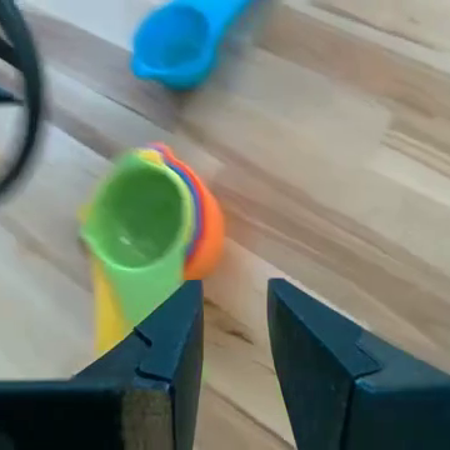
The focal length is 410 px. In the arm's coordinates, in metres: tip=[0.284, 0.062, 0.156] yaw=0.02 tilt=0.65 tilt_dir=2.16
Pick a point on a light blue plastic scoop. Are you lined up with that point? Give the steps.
Light blue plastic scoop: at (181, 31)
Spot straight below the gripper: (314, 297)
Error right in the picture ≈ -0.089 m
Error up in the picture ≈ 0.202 m
Picture right, in the arm's axes = (cos(yaw), sin(yaw)) = (cos(0.02), sin(0.02)) = (1.000, 0.020)
Picture up, in the arm's axes = (-sin(yaw), cos(yaw)) = (-0.020, 1.000)
Move = error right * picture right + error up * picture up = -0.089 * (1.000, 0.020) + 0.202 * (-0.020, 1.000) = (-0.093, 0.200) m
New position = tip + move = (0.284, 0.062) + (-0.093, 0.200) = (0.191, 0.262) m
Length of the move = sqrt((-0.093)^2 + 0.200^2) = 0.221 m
Lined up (within 0.02 m)? 0.221 >= 0.02, so no
